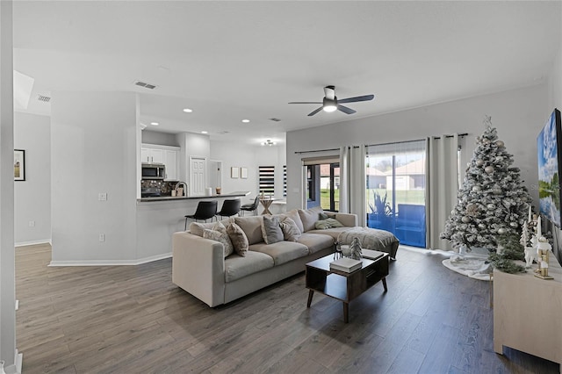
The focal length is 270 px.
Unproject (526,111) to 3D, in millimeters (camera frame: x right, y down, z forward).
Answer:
(3838, -1188, 4145)

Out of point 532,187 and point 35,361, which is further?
point 532,187

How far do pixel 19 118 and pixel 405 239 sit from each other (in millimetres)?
8342

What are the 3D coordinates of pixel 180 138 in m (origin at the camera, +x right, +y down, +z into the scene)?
(-3.02, -1.46, 7.95)

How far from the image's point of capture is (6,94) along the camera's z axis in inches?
72.2

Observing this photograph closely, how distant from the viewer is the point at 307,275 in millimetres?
2891

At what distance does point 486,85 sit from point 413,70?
152cm

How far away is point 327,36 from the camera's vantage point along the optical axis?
2.67 meters

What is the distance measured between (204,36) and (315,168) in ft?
16.6

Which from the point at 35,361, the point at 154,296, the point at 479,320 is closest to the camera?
the point at 35,361

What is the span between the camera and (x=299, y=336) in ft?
7.58

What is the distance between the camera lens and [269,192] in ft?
33.4

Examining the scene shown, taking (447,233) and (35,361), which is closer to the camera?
(35,361)

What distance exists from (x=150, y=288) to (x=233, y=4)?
3.31 meters

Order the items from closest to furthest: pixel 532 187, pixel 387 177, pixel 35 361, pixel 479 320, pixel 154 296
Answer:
pixel 35 361, pixel 479 320, pixel 154 296, pixel 532 187, pixel 387 177

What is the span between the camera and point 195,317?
2.66 metres

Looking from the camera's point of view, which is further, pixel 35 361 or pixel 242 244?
pixel 242 244

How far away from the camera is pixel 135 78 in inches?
149

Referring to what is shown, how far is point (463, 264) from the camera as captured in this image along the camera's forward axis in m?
4.18

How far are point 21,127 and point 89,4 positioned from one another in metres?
5.07

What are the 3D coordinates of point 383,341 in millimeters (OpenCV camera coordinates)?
(860, 1303, 2229)

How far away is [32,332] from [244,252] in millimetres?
2056

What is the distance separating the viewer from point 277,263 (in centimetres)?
336
